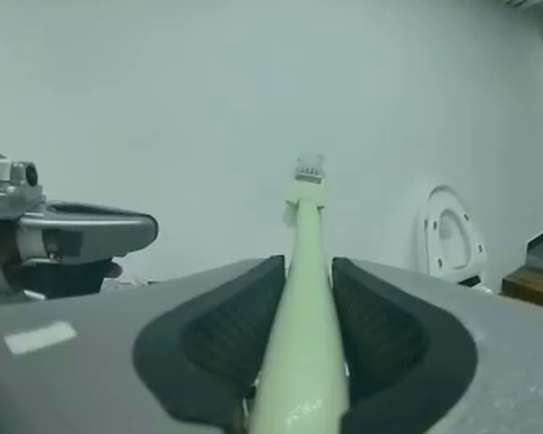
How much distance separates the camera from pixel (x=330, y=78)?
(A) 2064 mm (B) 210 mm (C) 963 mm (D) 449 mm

(C) 963 mm

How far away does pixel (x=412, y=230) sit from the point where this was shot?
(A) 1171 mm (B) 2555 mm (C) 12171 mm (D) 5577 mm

(A) 1171 mm

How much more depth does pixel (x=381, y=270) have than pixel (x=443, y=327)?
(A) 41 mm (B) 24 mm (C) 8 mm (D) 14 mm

(A) 41 mm

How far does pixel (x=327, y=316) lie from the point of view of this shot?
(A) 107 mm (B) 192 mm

(A) 107 mm

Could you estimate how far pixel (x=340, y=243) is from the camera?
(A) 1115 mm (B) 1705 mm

(A) 1115 mm

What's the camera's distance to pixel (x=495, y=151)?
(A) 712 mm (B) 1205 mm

(B) 1205 mm

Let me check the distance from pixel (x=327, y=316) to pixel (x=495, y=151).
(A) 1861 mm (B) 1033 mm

(A) 1861 mm

